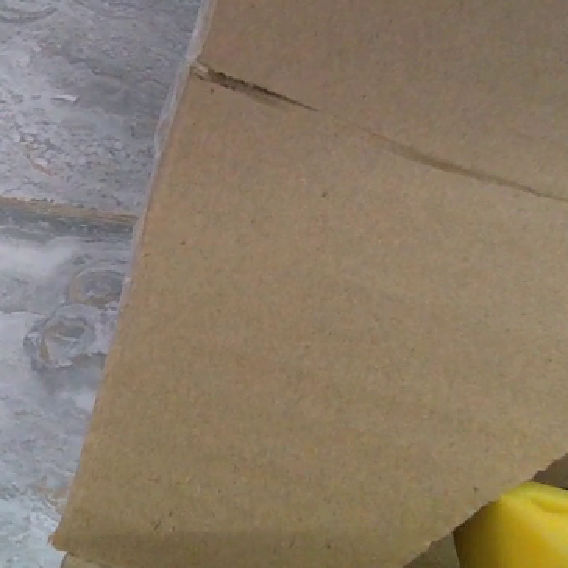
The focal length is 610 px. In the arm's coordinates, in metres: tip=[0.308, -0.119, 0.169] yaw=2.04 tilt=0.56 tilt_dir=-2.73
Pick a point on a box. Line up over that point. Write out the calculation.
Box: pixel (422, 122)
Where the gripper would land: (194, 413)
Gap right in the picture: about 0.026 m
Gap up in the picture: about 0.054 m
Picture right, in the arm's axes = (cos(yaw), sin(yaw)) = (cos(2.04), sin(2.04)) = (-0.452, 0.892)
Picture up, in the arm's axes = (-sin(yaw), cos(yaw)) = (-0.892, -0.452)
Move = gap right * picture right + gap up * picture up = 0.026 * (-0.452, 0.892) + 0.054 * (-0.892, -0.452) = (-0.060, -0.001) m
Goal = tip + move = (0.308, -0.119) + (-0.060, -0.001) = (0.248, -0.120) m
Length of the move = sqrt((-0.060)^2 + (-0.001)^2) = 0.060 m
Lined up to begin with (within 0.02 m)? 0.060 >= 0.02, so no
